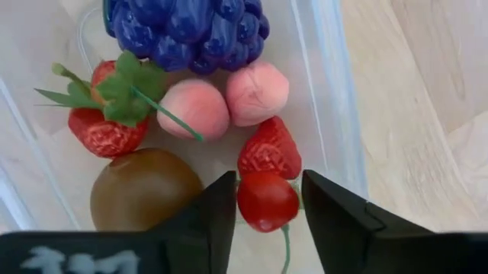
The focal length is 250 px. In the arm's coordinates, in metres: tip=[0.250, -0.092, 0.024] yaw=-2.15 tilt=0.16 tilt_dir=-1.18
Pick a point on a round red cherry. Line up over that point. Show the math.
Round red cherry: pixel (267, 199)
Going straight down, the gripper lands at: (268, 180)
Error right in the picture ≈ -0.003 m
Error up in the picture ≈ -0.002 m
Picture right, in the arm's axes = (cos(yaw), sin(yaw)) = (cos(-2.15), sin(-2.15)) = (-0.547, -0.837)
Picture up, in the arm's axes = (-sin(yaw), cos(yaw)) = (0.837, -0.547)
Move = error right * picture right + error up * picture up = -0.003 * (-0.547, -0.837) + (-0.002) * (0.837, -0.547) = (0.000, 0.004) m
New position = tip + move = (0.250, -0.092) + (0.000, 0.004) = (0.250, -0.088) m
Length of the move = sqrt(0.000^2 + 0.004^2) = 0.004 m
Already lined up (within 0.02 m)? 0.004 < 0.02, so yes
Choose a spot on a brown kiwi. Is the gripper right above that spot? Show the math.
Brown kiwi: pixel (146, 191)
Going straight down, the gripper lands at: (268, 180)
Error right in the picture ≈ -0.050 m
Error up in the picture ≈ 0.000 m
Picture right, in the arm's axes = (cos(yaw), sin(yaw)) = (cos(-2.15), sin(-2.15)) = (-0.547, -0.837)
Picture up, in the arm's axes = (-sin(yaw), cos(yaw)) = (0.837, -0.547)
Move = error right * picture right + error up * picture up = -0.050 * (-0.547, -0.837) + 0.000 * (0.837, -0.547) = (0.027, 0.042) m
New position = tip + move = (0.250, -0.092) + (0.027, 0.042) = (0.277, -0.050) m
Length of the move = sqrt(0.027^2 + 0.042^2) = 0.050 m
Lined up (within 0.02 m)? 0.050 >= 0.02, so no
